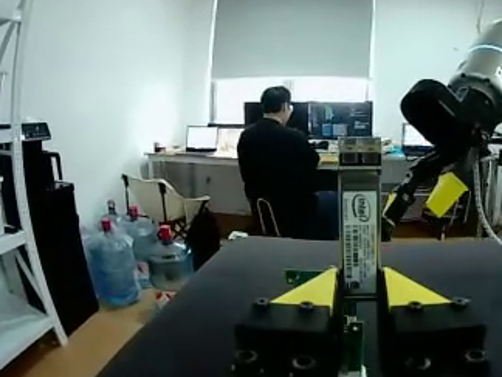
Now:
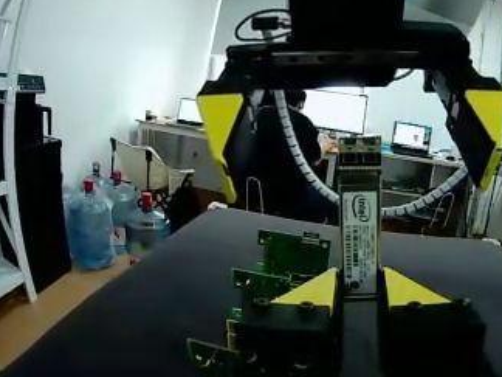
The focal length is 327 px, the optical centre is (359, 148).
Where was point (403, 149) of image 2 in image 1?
[414, 150]
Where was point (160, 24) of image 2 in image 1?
[157, 55]
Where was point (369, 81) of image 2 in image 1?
moved
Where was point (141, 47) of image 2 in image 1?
[141, 81]
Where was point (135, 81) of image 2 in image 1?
[139, 115]
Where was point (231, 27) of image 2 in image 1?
[228, 49]
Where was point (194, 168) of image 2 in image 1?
[209, 194]
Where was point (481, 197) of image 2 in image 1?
[497, 188]
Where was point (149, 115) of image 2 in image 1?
[158, 147]
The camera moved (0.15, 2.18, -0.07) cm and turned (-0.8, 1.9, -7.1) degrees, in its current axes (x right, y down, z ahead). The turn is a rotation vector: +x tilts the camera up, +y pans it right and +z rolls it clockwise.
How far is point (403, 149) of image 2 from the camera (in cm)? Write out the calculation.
In image 1: (414, 150)
Lens distortion: small
Without the rotation = (414, 150) rotated by (0.8, -1.9, 7.1) degrees = (403, 152)
Shift in y = 152 − 149 = 3 px, too small to triangulate
Estimated depth ≈ 280.1 cm
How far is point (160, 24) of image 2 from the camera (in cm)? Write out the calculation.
In image 1: (157, 55)
Lens distortion: too large to triangulate
Estimated depth ≈ 235.8 cm
